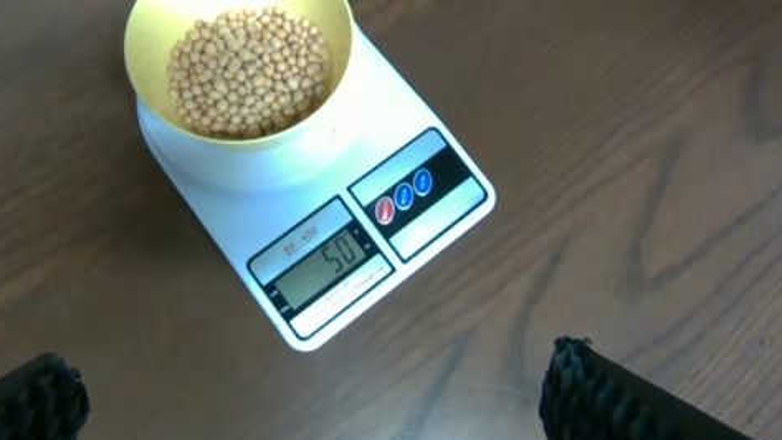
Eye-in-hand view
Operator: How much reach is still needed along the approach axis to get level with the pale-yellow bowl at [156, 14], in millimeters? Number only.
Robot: 237
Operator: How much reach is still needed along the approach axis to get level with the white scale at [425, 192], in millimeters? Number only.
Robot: 217
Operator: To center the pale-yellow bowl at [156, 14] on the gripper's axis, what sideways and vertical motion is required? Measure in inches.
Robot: 3.4 left / 1.2 up
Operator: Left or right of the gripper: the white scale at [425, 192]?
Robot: right
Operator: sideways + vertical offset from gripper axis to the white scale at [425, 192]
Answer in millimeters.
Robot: 68 right / 68 down
